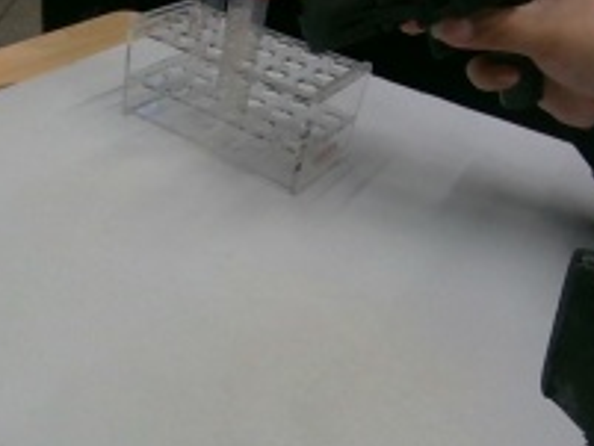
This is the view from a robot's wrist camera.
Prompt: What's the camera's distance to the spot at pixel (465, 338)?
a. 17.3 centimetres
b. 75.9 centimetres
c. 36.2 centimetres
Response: c.

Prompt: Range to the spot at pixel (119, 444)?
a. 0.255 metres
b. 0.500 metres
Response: a.

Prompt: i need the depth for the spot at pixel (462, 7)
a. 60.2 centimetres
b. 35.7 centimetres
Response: b.

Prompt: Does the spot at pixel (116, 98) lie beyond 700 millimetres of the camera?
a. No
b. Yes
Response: a.

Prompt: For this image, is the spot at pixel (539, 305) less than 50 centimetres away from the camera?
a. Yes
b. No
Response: a.

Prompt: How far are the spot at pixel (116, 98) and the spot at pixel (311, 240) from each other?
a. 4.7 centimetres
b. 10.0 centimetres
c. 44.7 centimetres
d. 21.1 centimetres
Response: d.

